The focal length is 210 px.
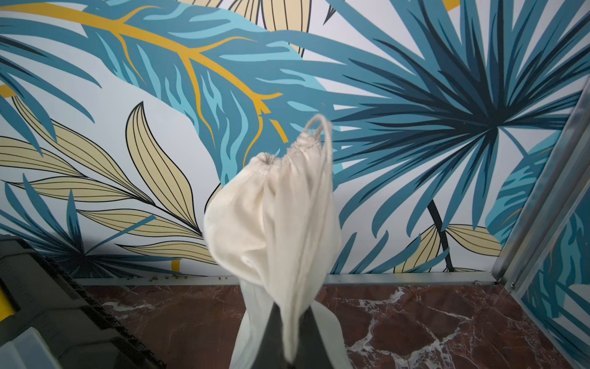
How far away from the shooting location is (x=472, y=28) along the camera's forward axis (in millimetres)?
254

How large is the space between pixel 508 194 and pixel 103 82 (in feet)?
2.174

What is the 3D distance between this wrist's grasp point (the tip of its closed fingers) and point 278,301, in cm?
2.6

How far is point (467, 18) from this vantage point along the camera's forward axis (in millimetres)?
250

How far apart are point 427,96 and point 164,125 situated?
0.396 metres

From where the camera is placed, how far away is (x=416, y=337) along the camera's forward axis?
32.2 centimetres

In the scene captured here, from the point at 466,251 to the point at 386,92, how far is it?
34.4cm

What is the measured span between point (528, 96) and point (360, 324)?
39.5 cm

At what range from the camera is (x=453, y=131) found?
30.9 centimetres

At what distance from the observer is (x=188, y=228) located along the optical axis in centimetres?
41.7

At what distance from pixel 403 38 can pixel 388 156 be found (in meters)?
0.149

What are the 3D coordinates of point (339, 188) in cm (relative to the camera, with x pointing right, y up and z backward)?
(8.6, -1.2, -36.2)

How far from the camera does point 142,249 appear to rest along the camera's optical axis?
448 mm

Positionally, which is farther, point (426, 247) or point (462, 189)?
point (426, 247)

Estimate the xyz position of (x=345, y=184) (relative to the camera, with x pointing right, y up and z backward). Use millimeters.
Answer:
(96, -5, -358)

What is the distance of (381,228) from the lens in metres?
0.394

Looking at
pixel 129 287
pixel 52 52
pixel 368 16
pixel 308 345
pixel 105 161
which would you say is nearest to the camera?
pixel 308 345

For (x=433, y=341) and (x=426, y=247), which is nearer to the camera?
(x=433, y=341)

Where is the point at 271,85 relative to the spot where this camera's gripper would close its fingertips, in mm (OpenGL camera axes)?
(-27, 178, -201)

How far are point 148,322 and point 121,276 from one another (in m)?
0.178

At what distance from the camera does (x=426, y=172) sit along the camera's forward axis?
340 millimetres

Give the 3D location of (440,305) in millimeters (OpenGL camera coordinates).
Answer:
(261, -201, -358)

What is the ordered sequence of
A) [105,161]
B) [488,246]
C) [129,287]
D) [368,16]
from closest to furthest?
[368,16]
[105,161]
[488,246]
[129,287]

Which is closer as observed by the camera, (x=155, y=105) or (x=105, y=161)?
(x=155, y=105)

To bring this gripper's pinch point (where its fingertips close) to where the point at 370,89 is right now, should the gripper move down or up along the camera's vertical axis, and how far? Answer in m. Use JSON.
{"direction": "up", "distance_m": 0.171}

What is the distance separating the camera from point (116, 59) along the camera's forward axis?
0.290m

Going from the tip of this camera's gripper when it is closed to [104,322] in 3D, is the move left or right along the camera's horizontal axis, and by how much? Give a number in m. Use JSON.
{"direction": "left", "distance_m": 0.200}
